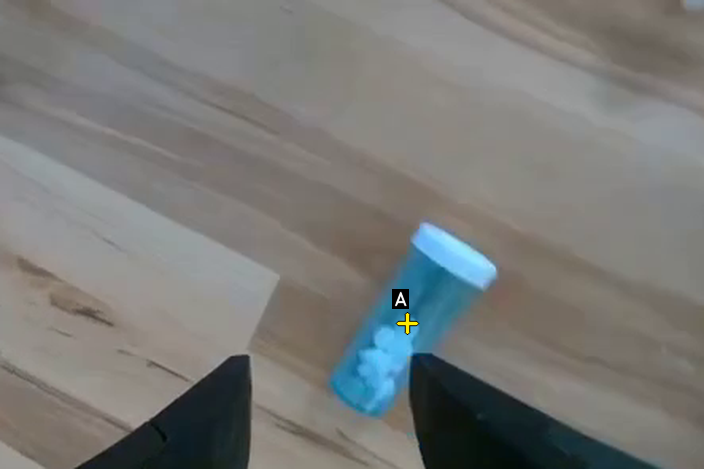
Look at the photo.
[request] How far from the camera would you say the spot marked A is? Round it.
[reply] Roughly 17cm.
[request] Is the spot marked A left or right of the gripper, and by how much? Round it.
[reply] 3cm right.
